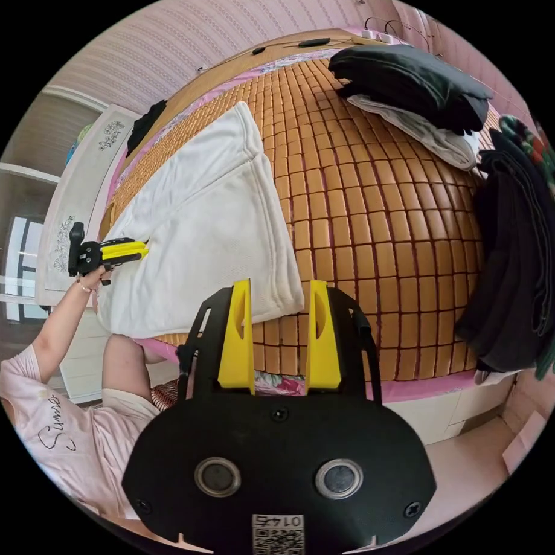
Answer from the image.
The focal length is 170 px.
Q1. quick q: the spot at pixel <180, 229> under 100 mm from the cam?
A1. No

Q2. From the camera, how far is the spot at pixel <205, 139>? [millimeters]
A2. Approximately 316 mm

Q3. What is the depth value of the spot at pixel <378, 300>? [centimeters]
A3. Approximately 16.2 cm

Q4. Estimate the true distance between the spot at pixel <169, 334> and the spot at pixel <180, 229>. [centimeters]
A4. Approximately 21.0 cm

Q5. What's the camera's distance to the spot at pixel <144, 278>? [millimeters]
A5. Approximately 334 mm

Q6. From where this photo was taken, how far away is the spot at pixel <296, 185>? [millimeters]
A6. Approximately 214 mm

